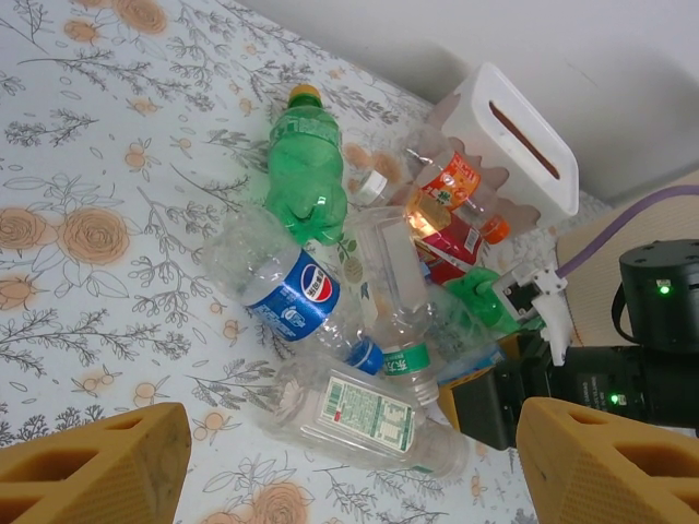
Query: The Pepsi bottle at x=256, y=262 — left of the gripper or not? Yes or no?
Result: yes
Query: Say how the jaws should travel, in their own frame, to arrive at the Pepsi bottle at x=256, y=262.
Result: 2.3 in to the left, then 1.7 in down, then 6.9 in forward
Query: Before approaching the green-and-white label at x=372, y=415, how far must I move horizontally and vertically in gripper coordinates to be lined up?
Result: 0.6 in to the right, then 5.5 in down
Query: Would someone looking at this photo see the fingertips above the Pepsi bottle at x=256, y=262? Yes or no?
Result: no
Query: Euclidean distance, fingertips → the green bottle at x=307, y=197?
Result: 9.0 in
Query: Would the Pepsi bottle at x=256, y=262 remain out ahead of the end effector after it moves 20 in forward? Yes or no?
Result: no
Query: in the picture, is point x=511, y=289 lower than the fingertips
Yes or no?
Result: no
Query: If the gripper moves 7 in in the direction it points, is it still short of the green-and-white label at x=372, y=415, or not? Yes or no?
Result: no
